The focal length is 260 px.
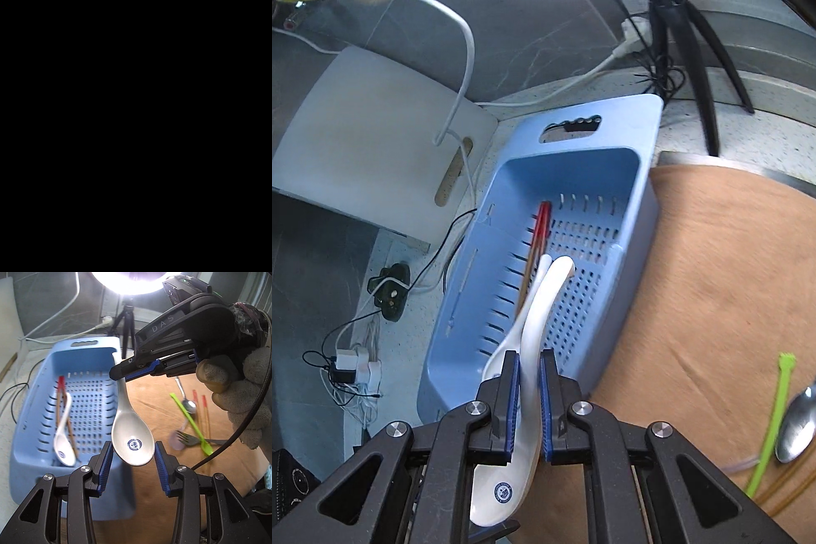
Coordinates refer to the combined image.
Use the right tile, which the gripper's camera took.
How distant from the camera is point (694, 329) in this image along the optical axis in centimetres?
15.5

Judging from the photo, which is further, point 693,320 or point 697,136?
point 697,136

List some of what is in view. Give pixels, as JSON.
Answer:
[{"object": "metal spoon", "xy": [803, 419]}]

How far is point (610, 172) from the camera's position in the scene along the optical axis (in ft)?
0.68

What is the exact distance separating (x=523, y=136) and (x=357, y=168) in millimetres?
268

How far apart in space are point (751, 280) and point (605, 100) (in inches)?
7.45

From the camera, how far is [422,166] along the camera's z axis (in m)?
0.38

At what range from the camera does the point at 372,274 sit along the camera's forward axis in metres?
0.58

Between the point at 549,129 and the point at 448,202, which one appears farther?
the point at 448,202

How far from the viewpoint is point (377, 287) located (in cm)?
50.2

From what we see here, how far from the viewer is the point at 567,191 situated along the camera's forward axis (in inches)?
10.95

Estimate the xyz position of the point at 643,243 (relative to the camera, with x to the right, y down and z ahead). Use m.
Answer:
(0.074, -0.022, 0.184)

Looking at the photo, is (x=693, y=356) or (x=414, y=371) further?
(x=414, y=371)

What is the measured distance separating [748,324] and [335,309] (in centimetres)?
80.1

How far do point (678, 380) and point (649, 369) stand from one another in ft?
0.08

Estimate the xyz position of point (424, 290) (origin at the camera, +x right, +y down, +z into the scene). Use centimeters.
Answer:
(-21.9, 3.3, 43.9)

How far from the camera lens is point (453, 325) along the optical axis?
27.3 cm

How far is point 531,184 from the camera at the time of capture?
11.33 inches
